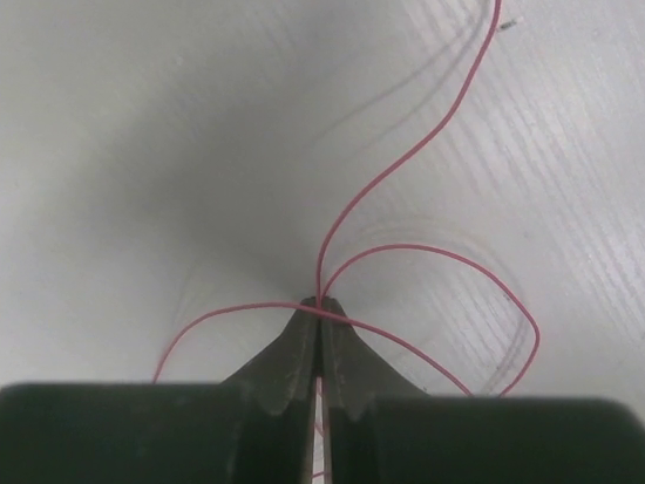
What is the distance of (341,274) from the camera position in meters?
0.147

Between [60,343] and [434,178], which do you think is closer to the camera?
[434,178]

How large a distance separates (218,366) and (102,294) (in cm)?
4.8

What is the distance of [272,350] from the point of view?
0.097m

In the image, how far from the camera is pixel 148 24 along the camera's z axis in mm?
118

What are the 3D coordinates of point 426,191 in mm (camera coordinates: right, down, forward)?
(30, -15, 133)

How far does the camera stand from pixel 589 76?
0.118 m

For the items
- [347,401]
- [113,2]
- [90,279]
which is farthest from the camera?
[90,279]

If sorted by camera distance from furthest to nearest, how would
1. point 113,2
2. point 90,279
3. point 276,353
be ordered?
point 90,279 → point 113,2 → point 276,353

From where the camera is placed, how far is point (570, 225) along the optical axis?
13.6cm

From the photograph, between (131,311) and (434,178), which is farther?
(131,311)

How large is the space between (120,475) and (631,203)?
0.482 ft

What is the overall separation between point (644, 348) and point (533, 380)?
3.8 cm

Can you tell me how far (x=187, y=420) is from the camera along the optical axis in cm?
3.2

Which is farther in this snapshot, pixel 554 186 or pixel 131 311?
pixel 131 311

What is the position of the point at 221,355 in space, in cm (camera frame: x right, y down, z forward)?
(-3.7, 4.1, 16.5)

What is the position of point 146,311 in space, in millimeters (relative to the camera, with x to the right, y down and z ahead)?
(-61, 24, 157)

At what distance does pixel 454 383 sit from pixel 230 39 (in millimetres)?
134

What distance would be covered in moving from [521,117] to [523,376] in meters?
0.093

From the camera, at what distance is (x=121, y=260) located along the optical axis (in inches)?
5.87

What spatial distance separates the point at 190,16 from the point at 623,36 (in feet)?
0.352

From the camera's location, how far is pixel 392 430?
0.103 feet

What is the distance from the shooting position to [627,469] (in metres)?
0.030
